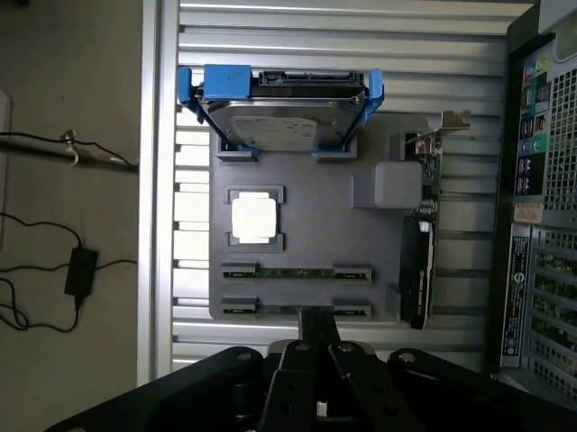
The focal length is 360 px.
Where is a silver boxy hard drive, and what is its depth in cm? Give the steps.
Pixel: (280, 125)
Endpoints: (196, 112), (370, 112)
Size in pixels = 370 - 196 = 174 px
Real size ≈ 11.0 cm
Depth = focal length · real size / size in pixels = 360 · 11.0 / 174 = 22.8 cm
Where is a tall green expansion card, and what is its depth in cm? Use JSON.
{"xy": [419, 269], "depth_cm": 28.3}
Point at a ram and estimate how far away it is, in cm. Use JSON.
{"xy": [270, 309], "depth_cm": 35.9}
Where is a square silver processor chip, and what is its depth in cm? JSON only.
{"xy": [254, 218], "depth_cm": 34.1}
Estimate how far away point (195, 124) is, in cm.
36.2
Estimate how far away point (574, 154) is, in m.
0.267
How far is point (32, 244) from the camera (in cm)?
121.5
